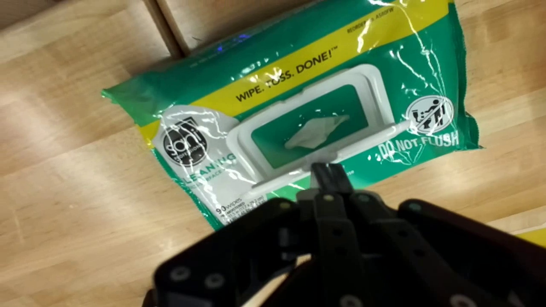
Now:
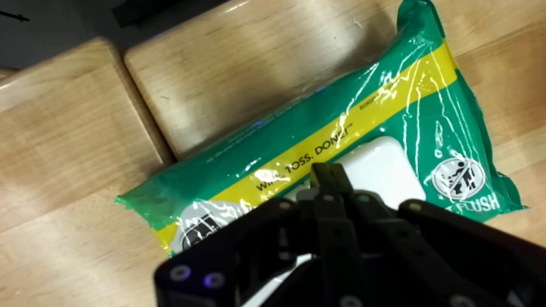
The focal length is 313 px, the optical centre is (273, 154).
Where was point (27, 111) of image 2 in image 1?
[66, 47]
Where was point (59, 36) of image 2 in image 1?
out of view
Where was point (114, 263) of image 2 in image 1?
[152, 186]
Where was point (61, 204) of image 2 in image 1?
[104, 135]
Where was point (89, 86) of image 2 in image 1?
[124, 24]
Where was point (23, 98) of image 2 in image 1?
[61, 34]
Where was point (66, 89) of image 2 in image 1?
[102, 27]
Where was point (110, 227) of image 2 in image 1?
[148, 157]
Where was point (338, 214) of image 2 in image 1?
on the gripper
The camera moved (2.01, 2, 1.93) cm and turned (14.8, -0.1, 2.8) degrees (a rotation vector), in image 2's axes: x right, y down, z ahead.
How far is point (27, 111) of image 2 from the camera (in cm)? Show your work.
Same point in image 1: (66, 47)
Lens distortion: small
Corrected for the turn = (66, 47) rotated by (-14.8, 0.1, -2.8) degrees = (74, 141)
Disparity in x = 74 - 27 = 47 px
Pixels from centre = 74 - 273 = -199 px
Depth = (focal length · move right - pixels from centre · move ahead) / disparity = (313 · 2.01 - (-199) · 1.93) / 47 = (629.13 - (-384.07)) / 47 = 1013.2 / 47 = 21.6 cm
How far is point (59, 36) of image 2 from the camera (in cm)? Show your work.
Same point in image 1: out of view, so can't triangulate
Depth ≈ 97.5 cm
